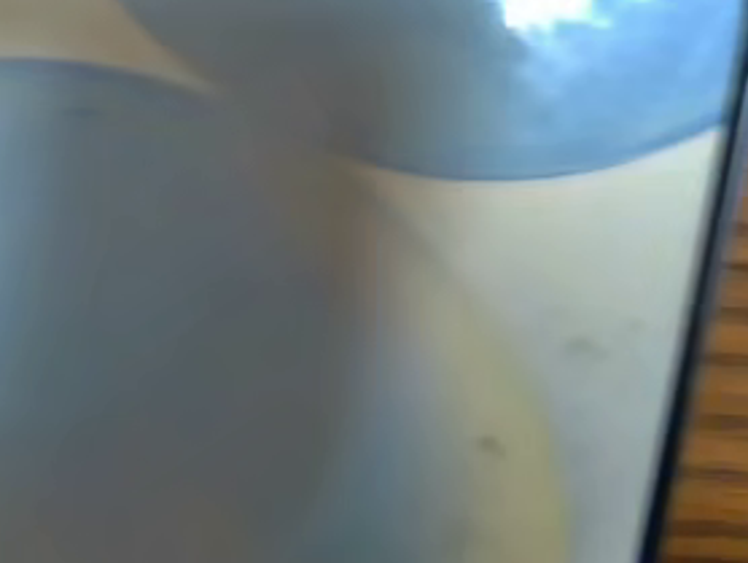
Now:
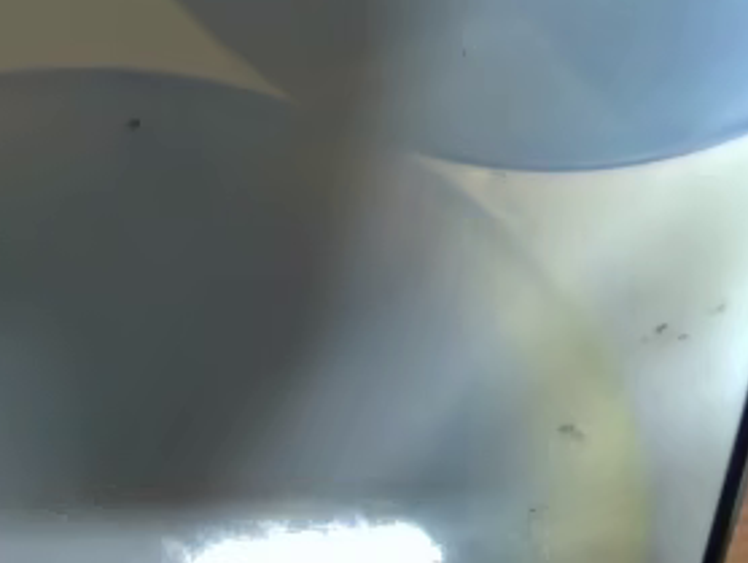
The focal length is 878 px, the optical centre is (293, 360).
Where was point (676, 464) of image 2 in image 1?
moved
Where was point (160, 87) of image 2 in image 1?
moved
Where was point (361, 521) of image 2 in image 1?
moved
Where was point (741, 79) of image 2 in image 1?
moved
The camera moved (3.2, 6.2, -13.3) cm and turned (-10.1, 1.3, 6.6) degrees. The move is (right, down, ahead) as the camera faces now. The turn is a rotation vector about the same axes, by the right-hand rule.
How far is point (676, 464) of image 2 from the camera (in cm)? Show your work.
Match in image 1: it moved, so can't triangulate
Estimated depth ≈ 8.3 cm
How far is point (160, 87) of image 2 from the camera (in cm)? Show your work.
Match in image 1: it moved, so can't triangulate
Estimated depth ≈ 7.0 cm
